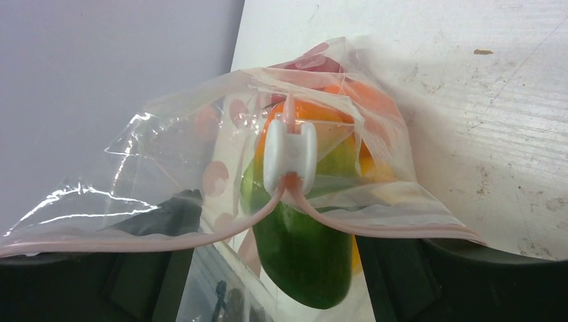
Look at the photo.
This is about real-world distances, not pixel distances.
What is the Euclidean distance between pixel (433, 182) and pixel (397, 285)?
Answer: Straight line: 16.2 cm.
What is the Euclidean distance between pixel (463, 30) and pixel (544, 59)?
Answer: Straight line: 5.9 cm.
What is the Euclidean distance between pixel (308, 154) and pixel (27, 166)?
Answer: Straight line: 48.4 cm.
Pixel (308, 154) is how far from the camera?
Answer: 9.9 cm or so.
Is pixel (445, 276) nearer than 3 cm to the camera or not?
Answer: Nope.
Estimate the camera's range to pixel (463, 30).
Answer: It's 22.0 cm away.
